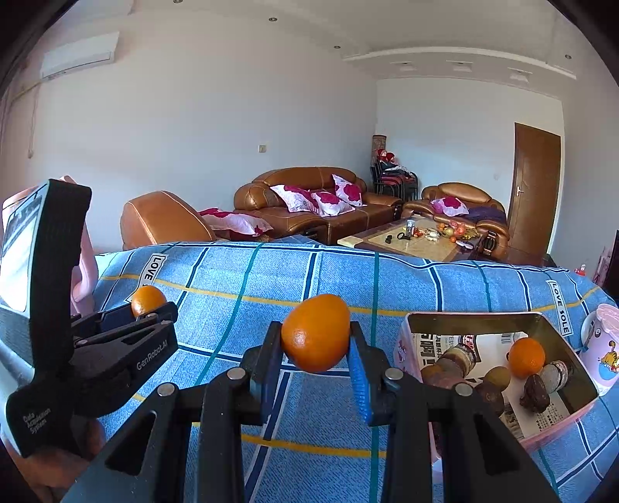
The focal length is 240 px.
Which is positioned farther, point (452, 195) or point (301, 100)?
point (452, 195)

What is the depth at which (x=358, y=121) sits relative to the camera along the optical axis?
3.450m

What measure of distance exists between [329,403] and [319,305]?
10.9 centimetres

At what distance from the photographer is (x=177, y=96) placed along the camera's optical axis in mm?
1515

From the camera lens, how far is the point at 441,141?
10.404 feet

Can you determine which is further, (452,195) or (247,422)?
(452,195)

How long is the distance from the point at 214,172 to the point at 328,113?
6.382 feet

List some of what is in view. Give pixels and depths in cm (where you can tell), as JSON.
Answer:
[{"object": "pink cup", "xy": [604, 341]}, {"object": "pink tin box", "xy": [426, 321], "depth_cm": 21.3}, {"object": "coffee table", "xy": [412, 249], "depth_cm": 137.7}]

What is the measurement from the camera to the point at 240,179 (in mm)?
2346

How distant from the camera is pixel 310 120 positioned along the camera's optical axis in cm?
276.3

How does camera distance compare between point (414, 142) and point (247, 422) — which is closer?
point (247, 422)

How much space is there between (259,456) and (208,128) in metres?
2.499

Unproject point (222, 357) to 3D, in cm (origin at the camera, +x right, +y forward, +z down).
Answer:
(-8.8, 21.1, 9.0)

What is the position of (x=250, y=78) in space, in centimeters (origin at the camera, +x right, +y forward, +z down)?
(-68.5, 195.4, -207.7)

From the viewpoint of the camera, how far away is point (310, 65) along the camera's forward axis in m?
2.408

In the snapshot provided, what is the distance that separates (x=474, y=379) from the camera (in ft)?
0.568

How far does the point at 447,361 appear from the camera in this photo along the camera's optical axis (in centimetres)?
16.7

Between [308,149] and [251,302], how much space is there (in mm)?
3064
